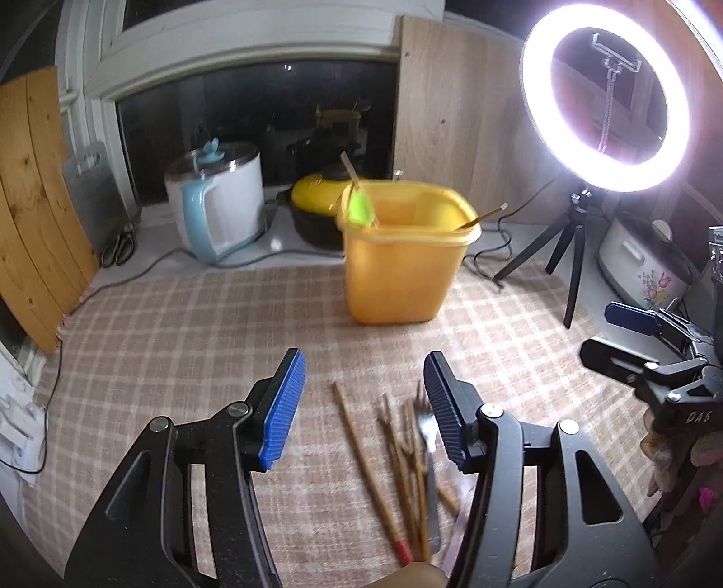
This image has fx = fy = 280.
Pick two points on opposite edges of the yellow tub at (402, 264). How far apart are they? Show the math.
Physical size ≈ 17.3 cm
Opposite edges: (408, 182), (408, 323)
Size in the image = 323 - 182 = 141 px
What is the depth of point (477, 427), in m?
0.066
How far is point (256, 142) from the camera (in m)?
0.498
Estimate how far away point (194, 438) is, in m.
0.058
